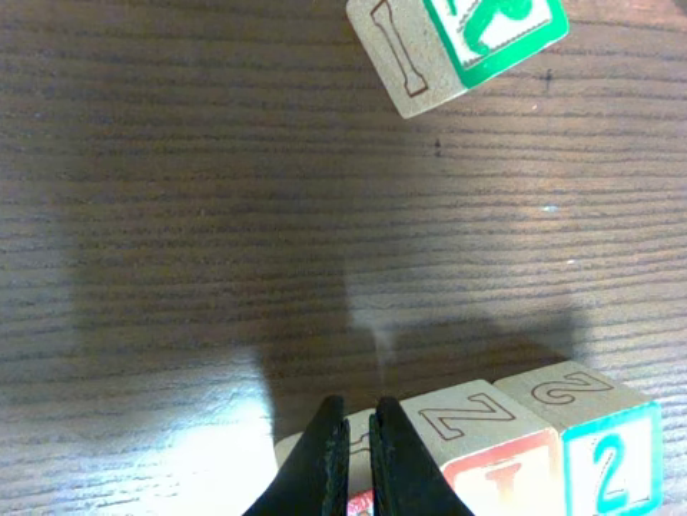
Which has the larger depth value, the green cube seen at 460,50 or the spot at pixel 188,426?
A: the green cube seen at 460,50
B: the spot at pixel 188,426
B
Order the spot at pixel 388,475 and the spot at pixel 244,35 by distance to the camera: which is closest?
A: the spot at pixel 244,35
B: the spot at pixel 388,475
B
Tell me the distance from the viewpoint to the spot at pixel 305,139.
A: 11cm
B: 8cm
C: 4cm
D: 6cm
A
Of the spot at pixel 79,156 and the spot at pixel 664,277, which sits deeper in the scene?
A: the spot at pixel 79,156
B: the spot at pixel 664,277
B
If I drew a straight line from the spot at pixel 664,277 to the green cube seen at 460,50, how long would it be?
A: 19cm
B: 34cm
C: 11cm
C
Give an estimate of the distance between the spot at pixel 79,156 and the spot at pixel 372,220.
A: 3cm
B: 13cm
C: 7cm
C
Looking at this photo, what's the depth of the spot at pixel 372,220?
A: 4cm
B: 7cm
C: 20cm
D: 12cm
D
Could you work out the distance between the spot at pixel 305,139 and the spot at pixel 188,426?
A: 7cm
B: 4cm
A
